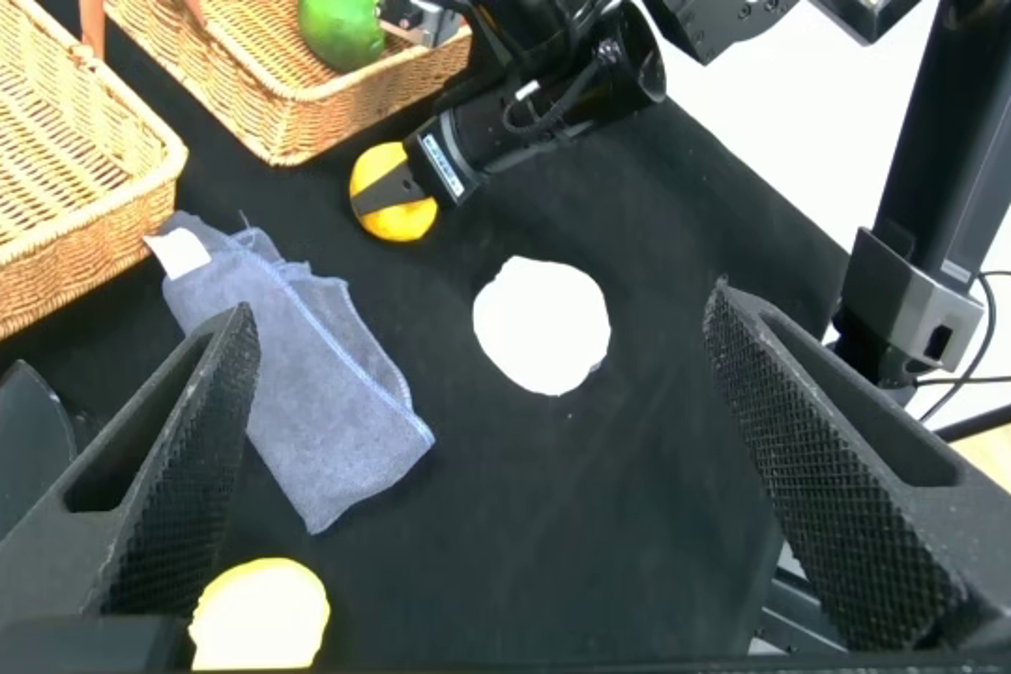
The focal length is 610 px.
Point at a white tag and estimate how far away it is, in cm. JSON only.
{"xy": [178, 251], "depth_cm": 35.6}
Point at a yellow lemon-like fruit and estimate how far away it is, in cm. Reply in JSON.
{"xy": [399, 223], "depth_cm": 44.4}
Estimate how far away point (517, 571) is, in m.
0.365
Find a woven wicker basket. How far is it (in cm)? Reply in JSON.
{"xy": [8, 150], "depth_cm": 37.1}
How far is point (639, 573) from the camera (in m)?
0.398
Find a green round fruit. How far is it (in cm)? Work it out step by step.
Position in the image: (354, 43)
Endpoints: (302, 36), (384, 36)
Size in pixels = 384 - 302 = 82 px
Real size ~ 6.8 cm
Distance from the camera = focal length * real size / size in pixels = 610 * 6.8 / 82 = 50.6 cm
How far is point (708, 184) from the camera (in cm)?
68.9
